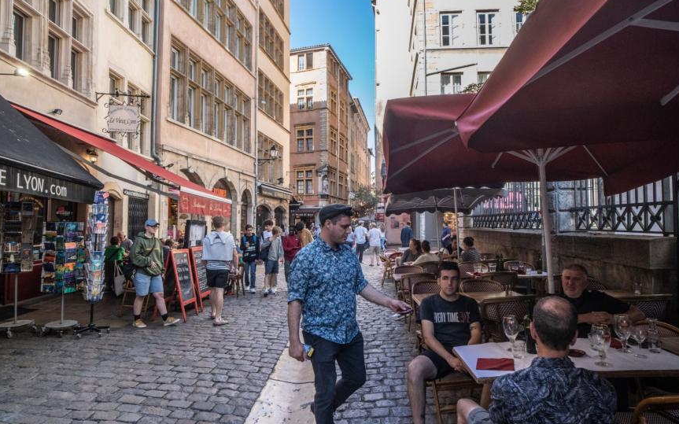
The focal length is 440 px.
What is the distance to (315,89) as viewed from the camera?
44696 millimetres

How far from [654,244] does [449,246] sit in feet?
35.4

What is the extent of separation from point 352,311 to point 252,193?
18422 mm

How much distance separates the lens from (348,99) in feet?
179

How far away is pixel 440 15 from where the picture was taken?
77.9 feet

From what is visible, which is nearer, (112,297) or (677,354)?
(677,354)

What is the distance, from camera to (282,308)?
856cm

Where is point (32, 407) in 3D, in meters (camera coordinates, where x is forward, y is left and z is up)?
(3.64, 2.63, -1.68)

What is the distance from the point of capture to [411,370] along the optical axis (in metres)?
3.28

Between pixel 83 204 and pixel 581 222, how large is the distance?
411 inches

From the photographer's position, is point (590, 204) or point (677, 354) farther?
point (590, 204)

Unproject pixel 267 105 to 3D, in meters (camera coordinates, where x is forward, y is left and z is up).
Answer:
(24.16, 4.05, 5.96)

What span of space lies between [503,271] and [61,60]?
9721mm

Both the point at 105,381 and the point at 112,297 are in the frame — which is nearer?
the point at 105,381

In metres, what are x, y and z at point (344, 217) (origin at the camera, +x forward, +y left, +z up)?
(3.08, -0.03, -0.04)

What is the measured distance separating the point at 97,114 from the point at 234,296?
5.41 metres

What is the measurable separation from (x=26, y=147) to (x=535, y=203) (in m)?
9.67

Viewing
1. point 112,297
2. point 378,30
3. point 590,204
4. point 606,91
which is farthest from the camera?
point 378,30

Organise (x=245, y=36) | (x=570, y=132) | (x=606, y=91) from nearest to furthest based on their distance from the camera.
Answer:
(x=606, y=91)
(x=570, y=132)
(x=245, y=36)

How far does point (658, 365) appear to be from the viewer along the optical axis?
8.72ft

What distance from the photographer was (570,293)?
3945mm

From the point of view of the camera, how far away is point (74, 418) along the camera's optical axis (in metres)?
3.48

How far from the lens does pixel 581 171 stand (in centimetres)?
510
